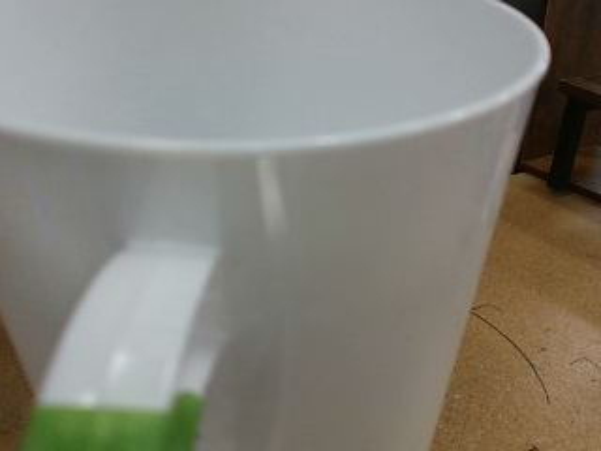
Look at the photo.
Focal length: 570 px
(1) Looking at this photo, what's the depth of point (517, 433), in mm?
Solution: That's 417 mm.
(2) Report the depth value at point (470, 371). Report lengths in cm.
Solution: It's about 47.7 cm away.
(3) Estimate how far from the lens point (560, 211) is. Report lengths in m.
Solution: The camera is 0.760 m from point (560, 211).
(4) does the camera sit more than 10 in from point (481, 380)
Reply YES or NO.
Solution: YES.
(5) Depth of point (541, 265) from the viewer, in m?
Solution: Somewhere near 0.630 m.
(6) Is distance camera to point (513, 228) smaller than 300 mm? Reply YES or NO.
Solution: NO.
